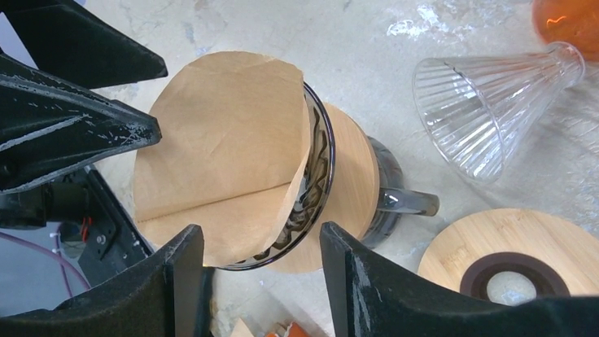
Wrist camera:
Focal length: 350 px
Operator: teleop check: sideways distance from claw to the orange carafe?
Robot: Right 19.6 cm.
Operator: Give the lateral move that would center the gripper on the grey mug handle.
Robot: Right 8.9 cm.
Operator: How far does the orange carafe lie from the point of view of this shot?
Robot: 22.3 cm.
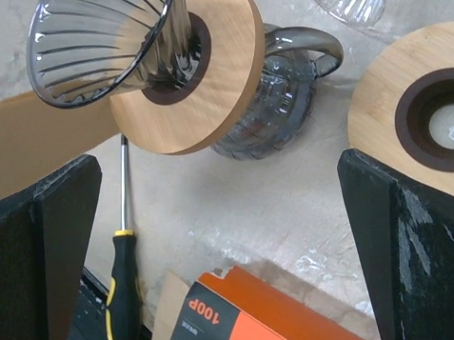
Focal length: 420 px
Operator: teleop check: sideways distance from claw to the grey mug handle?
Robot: Right 4.8 cm.
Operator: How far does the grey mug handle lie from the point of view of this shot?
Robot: 24.3 cm.
